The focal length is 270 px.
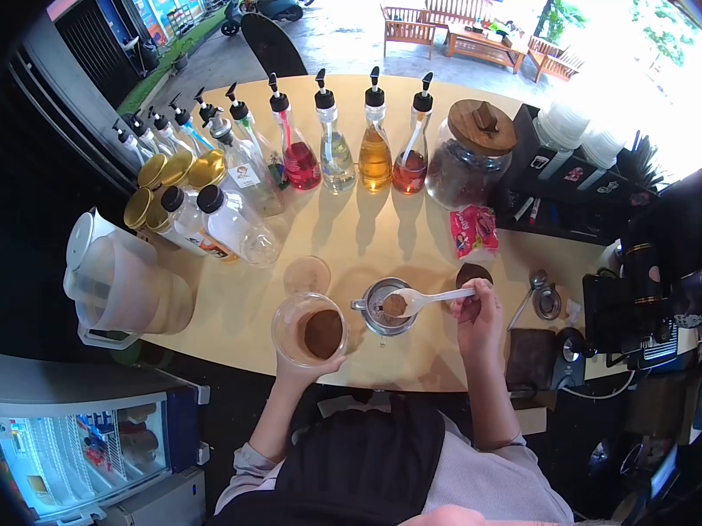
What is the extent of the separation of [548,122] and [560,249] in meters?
0.33

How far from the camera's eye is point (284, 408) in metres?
0.39

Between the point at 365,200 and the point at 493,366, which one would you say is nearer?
the point at 493,366

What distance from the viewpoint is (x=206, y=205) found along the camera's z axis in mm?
332

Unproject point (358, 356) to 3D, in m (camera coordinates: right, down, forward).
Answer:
(0.013, 0.174, 0.483)

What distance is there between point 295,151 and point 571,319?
69.8 centimetres

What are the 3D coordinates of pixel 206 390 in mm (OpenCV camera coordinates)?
(-914, 782, 1363)

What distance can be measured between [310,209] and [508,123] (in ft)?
1.42

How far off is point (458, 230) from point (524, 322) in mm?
239

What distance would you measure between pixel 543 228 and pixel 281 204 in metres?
0.61

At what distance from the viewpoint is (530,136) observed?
0.34m

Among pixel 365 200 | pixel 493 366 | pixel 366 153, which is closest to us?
pixel 493 366

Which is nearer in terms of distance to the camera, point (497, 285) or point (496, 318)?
point (496, 318)

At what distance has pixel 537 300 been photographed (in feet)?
1.58

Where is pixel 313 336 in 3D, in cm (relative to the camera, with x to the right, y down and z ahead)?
(-6.7, 12.9, 46.2)

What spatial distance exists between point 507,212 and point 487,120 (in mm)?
222

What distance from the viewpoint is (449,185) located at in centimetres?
49.1

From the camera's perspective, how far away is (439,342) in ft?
1.57

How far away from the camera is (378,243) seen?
541 millimetres

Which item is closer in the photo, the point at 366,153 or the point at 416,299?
the point at 416,299

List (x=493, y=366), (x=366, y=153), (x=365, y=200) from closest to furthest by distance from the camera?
(x=493, y=366)
(x=366, y=153)
(x=365, y=200)

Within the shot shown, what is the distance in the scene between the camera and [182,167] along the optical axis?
0.43 meters

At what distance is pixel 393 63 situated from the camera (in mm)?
2549
